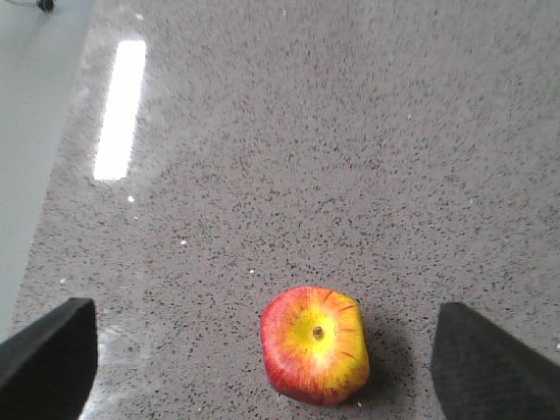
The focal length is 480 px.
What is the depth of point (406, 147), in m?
0.433
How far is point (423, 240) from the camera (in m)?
0.383
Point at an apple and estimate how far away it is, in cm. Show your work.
Location: (315, 345)
Edges: (306, 286), (323, 405)
Size in the image = √((323 − 306)² + (405 − 286)²) = 120 px
True size ≈ 6.9 cm
Distance from the camera = focal length × true size ÷ size in the image = 480 × 6.9 ÷ 120 = 27.6 cm
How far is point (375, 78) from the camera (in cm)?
48.1
